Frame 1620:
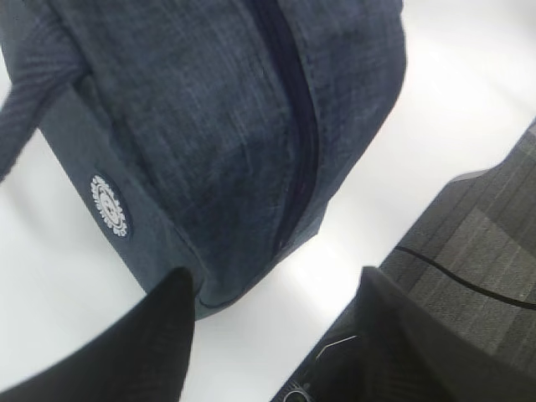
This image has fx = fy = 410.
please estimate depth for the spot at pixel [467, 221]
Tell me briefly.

120.8 cm, roughly.

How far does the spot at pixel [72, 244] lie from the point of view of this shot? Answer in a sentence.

I'd estimate 28.7 cm.

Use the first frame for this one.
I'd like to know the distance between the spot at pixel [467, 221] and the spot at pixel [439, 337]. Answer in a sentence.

It comes to 125.4 cm.

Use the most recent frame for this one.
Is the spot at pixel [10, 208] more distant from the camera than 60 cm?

No

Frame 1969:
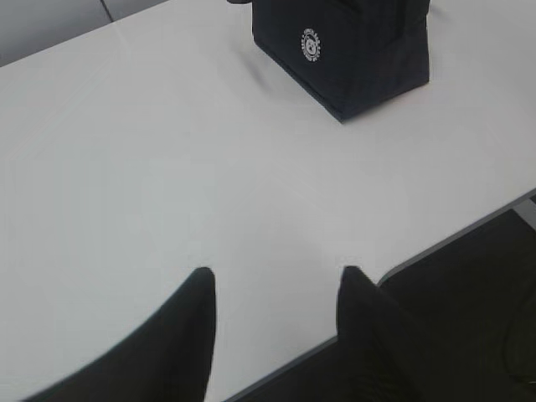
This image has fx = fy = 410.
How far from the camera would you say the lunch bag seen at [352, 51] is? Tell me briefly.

Maybe 40.2 cm.

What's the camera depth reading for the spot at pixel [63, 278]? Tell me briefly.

Approximately 42.3 cm.

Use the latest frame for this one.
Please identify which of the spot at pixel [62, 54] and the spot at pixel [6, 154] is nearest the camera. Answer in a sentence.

That's the spot at pixel [6, 154].

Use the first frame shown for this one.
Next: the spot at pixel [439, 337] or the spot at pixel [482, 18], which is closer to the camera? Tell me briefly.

The spot at pixel [439, 337].

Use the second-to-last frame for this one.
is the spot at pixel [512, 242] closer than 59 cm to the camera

No

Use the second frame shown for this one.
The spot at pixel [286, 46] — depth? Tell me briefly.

Close to 50.8 cm.

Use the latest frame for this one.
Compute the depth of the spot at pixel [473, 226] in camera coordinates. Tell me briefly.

Roughly 39.7 cm.

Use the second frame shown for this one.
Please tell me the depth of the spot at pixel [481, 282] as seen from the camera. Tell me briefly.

107.8 cm.

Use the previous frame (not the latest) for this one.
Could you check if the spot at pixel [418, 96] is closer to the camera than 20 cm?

No

